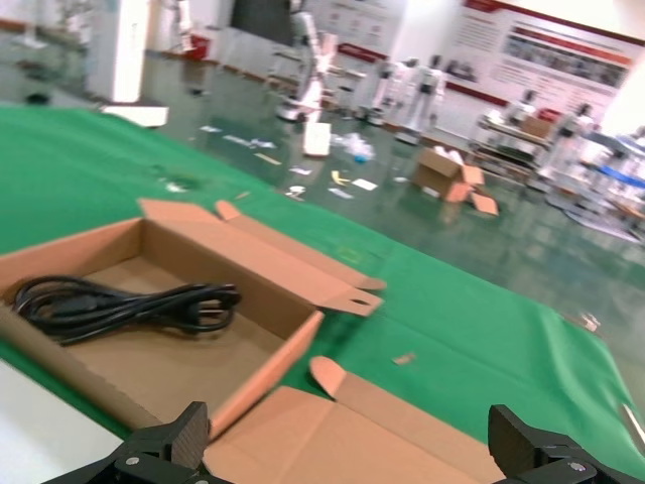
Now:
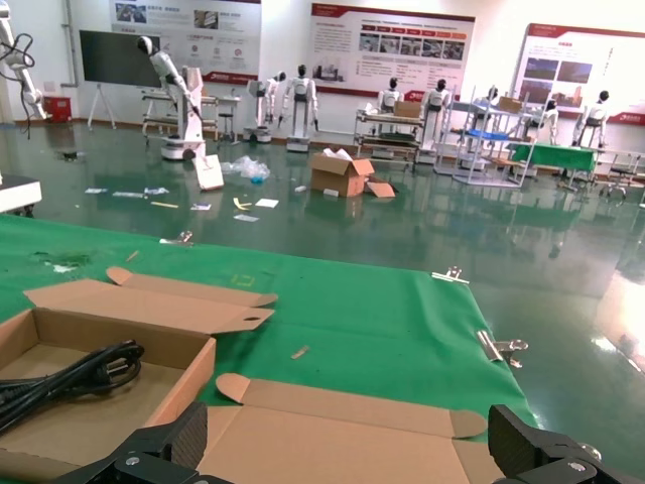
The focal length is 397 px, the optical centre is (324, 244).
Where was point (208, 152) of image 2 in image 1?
[320, 120]
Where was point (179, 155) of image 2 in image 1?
[292, 116]
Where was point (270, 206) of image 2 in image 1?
[366, 188]
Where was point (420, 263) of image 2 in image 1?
hidden
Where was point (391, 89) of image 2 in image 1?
[525, 101]
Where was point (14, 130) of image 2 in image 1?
[158, 58]
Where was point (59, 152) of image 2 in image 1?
[189, 87]
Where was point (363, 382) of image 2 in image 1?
[476, 422]
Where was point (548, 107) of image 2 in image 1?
out of view
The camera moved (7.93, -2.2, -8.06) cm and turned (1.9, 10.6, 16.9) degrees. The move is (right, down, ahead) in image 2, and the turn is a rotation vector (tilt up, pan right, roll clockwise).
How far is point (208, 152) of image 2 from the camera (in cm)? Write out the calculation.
Same point in image 1: (320, 120)
Lens distortion: small
Without the rotation = (320, 120) rotated by (-1.9, -10.6, -16.9) degrees = (212, 148)
Shift in x = 212 − 208 = 4 px, too small to triangulate
Depth ≈ 610.3 cm
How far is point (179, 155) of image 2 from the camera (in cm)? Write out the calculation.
Same point in image 1: (292, 116)
Lens distortion: small
Without the rotation = (292, 116) rotated by (-1.9, -10.6, -16.9) degrees = (182, 152)
Shift in x = 182 − 179 = 3 px, too small to triangulate
Depth ≈ 551.3 cm
